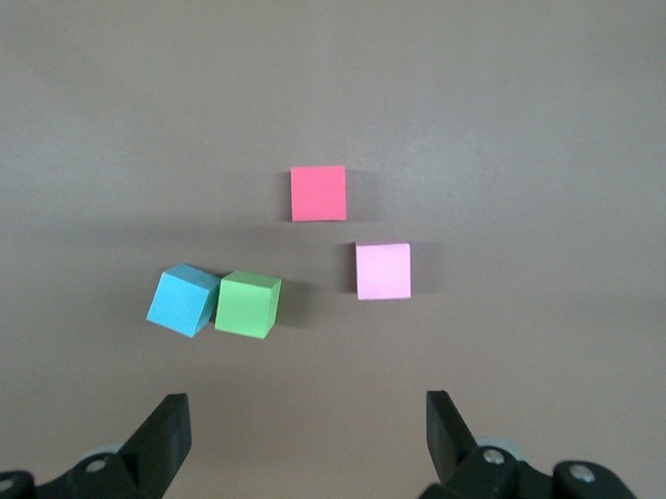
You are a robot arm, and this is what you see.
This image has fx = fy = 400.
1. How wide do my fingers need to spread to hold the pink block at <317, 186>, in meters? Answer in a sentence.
The physical width of the pink block at <317, 186> comes out to 0.060 m.
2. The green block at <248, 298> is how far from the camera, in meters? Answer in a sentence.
The camera sees the green block at <248, 298> at a depth of 0.456 m.
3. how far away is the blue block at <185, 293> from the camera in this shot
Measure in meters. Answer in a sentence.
The z-distance from the camera to the blue block at <185, 293> is 0.459 m.
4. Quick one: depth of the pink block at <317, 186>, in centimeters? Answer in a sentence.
The distance between the lens and the pink block at <317, 186> is 44.4 cm.
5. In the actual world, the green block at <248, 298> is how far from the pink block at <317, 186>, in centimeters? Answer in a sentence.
The pink block at <317, 186> lies at a distance from the green block at <248, 298> of about 14.9 cm.
